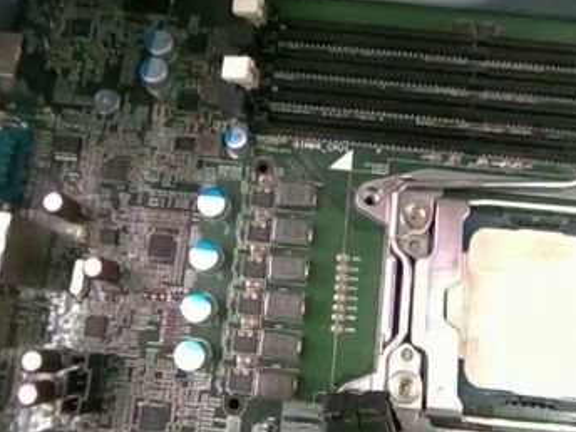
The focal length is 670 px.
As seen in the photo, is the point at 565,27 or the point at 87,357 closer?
the point at 87,357

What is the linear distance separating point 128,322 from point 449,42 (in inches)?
4.92

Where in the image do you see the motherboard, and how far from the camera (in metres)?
(149, 255), 0.191 metres

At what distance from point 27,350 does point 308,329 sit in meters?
0.077

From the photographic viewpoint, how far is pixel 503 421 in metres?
0.176

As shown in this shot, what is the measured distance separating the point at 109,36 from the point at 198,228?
0.068 m

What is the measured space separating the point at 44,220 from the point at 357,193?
90 mm

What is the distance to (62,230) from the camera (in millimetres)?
194

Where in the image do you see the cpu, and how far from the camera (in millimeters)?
(529, 310), 178 millimeters

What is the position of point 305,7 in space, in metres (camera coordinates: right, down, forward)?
(0.005, -0.065, 0.203)

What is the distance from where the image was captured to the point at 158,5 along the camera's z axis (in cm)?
20.6

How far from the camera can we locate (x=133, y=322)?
18.9cm

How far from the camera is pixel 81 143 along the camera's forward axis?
19.8 centimetres

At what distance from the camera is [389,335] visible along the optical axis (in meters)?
0.182

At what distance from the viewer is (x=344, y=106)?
0.645ft

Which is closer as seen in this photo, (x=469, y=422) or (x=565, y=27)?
(x=469, y=422)

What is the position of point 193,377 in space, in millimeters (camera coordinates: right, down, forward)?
(-26, 44, 186)

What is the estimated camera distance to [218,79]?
0.619 ft
